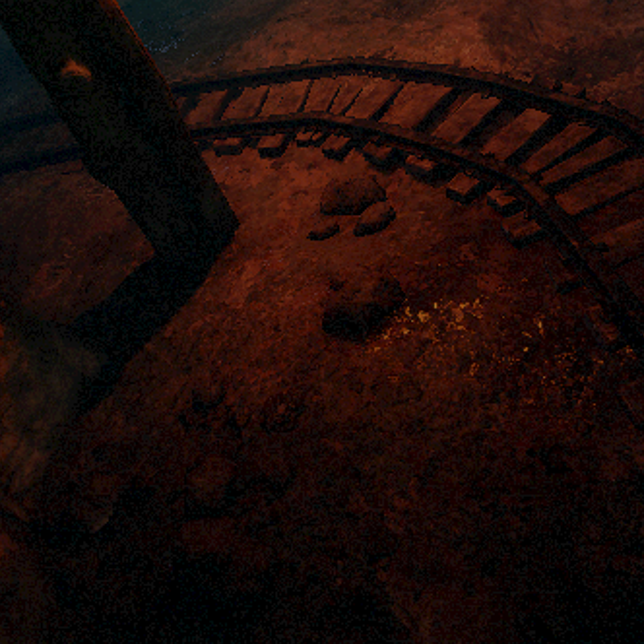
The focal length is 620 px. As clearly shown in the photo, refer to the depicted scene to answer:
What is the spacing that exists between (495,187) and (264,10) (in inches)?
169

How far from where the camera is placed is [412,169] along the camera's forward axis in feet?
13.0

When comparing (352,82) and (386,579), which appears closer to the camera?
(386,579)

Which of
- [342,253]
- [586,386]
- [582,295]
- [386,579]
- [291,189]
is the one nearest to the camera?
[386,579]

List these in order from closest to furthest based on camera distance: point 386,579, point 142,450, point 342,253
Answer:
point 386,579, point 142,450, point 342,253

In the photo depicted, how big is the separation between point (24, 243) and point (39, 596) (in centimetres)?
285

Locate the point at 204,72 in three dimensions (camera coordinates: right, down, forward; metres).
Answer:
(-1.15, -2.48, 5.97)

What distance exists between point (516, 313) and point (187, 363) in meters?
1.87

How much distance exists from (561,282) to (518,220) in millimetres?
501

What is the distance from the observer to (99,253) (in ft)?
15.2

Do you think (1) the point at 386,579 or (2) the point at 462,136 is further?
(2) the point at 462,136

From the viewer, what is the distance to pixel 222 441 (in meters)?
3.10

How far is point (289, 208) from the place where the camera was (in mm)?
4223

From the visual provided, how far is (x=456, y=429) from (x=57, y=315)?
9.60 feet

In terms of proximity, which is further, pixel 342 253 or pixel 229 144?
pixel 229 144

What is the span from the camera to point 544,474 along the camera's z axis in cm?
262

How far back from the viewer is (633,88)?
12.9 ft

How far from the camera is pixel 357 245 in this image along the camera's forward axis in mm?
3748

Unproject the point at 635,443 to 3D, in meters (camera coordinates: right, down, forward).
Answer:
(1.27, 0.48, 2.52)

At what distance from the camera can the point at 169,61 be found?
21.2ft

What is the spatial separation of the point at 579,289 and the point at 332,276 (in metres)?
1.29

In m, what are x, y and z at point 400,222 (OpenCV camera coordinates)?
(0.49, -0.63, 3.76)

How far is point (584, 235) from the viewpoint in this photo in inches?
119
